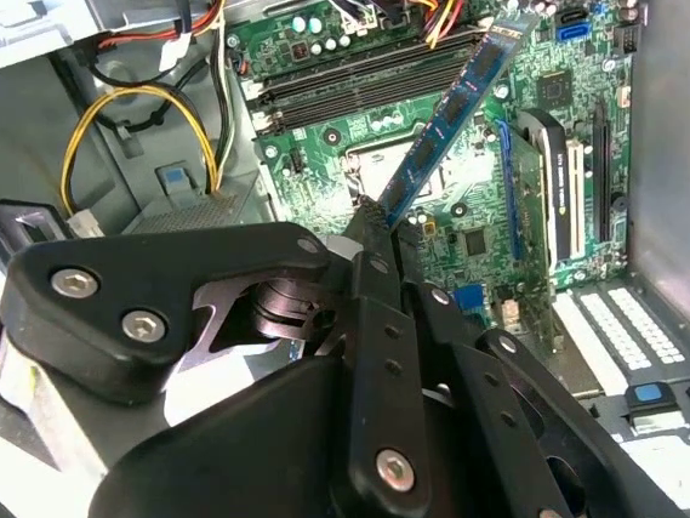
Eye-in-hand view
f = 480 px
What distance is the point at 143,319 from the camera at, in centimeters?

The point at 143,319 sits 7.3 centimeters from the camera.

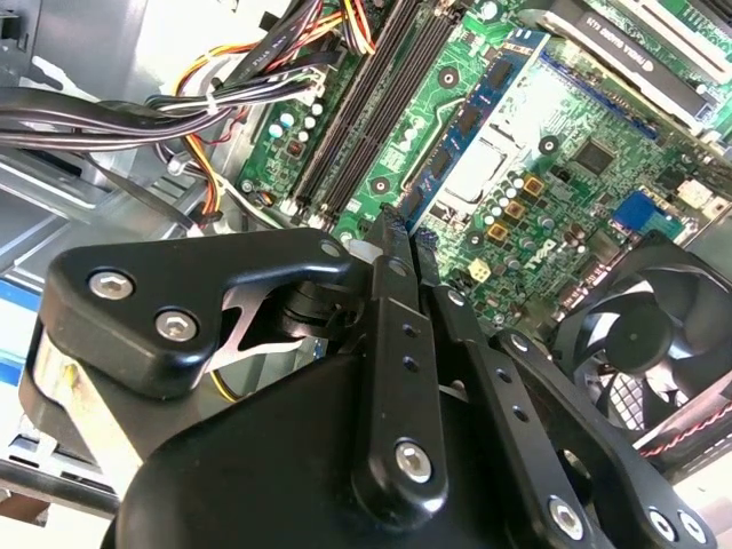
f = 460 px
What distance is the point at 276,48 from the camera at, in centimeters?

The point at 276,48 sits 19.7 centimeters from the camera.

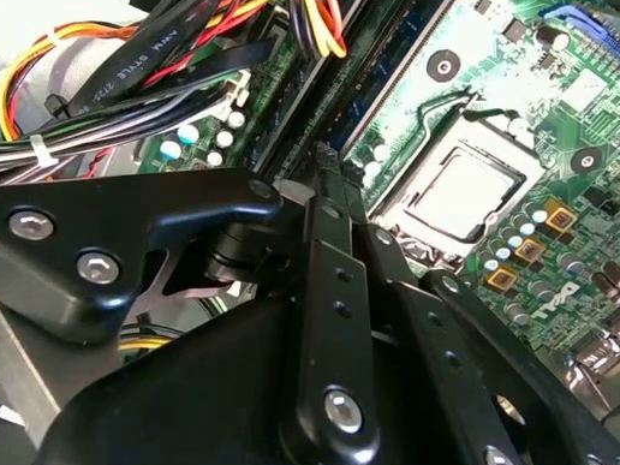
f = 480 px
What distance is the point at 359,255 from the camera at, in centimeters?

The point at 359,255 sits 12.0 centimeters from the camera.

